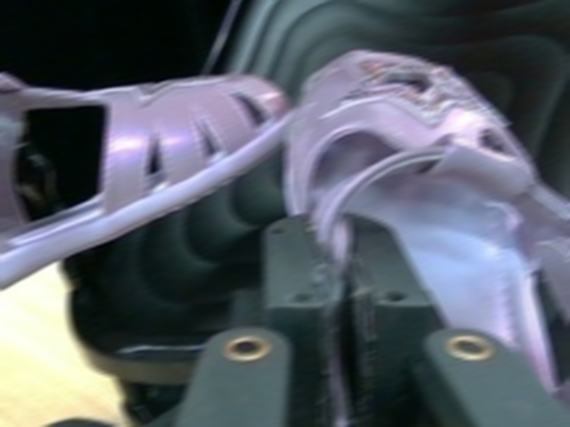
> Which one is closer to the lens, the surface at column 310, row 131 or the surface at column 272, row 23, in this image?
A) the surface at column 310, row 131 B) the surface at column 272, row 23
A
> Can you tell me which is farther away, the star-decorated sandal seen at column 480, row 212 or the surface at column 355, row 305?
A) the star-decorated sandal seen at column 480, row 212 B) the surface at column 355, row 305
A
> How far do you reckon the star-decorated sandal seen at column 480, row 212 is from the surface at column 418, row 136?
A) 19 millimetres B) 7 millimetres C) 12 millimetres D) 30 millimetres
D
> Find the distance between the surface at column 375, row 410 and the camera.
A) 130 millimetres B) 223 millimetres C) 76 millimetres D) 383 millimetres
C
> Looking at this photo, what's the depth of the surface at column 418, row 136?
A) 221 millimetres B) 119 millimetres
B
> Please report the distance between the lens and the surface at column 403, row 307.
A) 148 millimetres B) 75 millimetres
B
